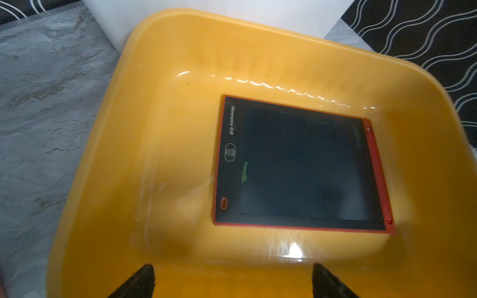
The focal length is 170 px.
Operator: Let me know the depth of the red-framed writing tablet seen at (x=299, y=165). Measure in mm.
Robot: 183 mm
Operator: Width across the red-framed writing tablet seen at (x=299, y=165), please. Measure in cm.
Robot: 12.6 cm
